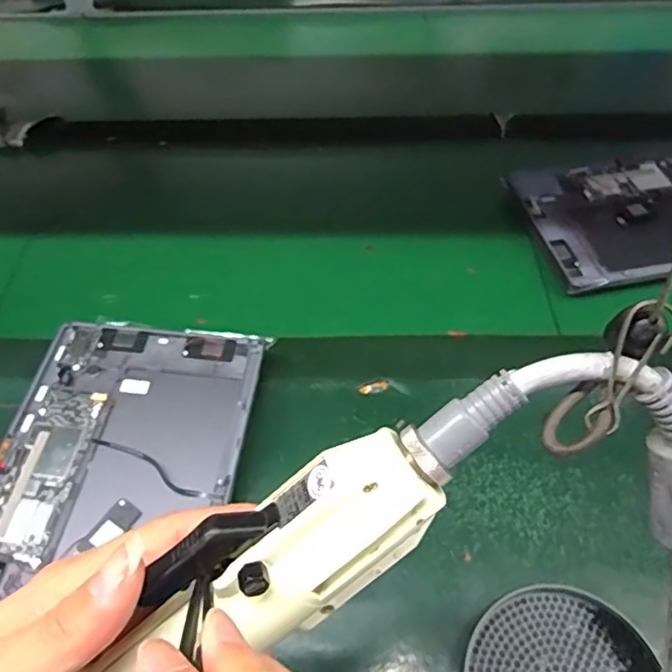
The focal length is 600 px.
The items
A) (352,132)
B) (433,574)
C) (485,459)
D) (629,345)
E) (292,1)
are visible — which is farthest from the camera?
(292,1)

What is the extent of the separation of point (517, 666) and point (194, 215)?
0.52m

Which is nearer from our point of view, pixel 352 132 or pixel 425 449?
pixel 425 449

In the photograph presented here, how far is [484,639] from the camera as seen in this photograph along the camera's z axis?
1.182 ft

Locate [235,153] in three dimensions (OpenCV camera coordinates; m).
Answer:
(-0.117, -0.212, 0.692)

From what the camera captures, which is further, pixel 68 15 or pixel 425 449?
pixel 68 15

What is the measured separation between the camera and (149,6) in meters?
0.93

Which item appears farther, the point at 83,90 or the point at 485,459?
the point at 83,90

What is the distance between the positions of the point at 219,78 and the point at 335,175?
0.33m

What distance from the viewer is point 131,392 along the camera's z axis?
0.45 metres

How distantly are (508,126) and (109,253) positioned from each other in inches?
18.50

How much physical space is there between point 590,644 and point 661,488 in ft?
0.77

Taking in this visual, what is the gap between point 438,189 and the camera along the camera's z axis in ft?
2.27

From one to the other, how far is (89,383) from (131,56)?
61.1cm

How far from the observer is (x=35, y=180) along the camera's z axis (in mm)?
710

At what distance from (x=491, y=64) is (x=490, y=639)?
0.82m

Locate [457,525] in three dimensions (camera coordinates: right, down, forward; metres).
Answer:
(0.084, 0.131, 0.412)

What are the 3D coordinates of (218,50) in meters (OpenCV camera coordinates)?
(-0.169, -0.410, 0.855)

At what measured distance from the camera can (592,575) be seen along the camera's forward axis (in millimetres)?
386

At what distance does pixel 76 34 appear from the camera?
2.984 feet

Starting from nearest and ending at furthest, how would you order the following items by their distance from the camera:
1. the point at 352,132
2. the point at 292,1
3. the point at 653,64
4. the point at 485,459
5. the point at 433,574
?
the point at 433,574 < the point at 485,459 < the point at 352,132 < the point at 653,64 < the point at 292,1

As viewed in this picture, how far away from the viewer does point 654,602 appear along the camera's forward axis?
376 mm

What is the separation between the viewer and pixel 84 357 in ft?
1.52
